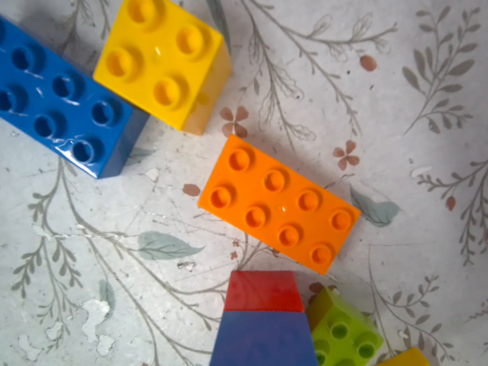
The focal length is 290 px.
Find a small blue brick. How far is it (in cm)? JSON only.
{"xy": [5, 71], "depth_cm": 11.3}
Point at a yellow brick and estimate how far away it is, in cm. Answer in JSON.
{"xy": [166, 62], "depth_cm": 9.5}
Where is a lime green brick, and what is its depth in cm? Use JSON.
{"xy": [346, 337], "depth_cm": 13.3}
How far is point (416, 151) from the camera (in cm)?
14.0
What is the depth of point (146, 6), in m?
0.09
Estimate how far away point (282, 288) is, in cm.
13.1
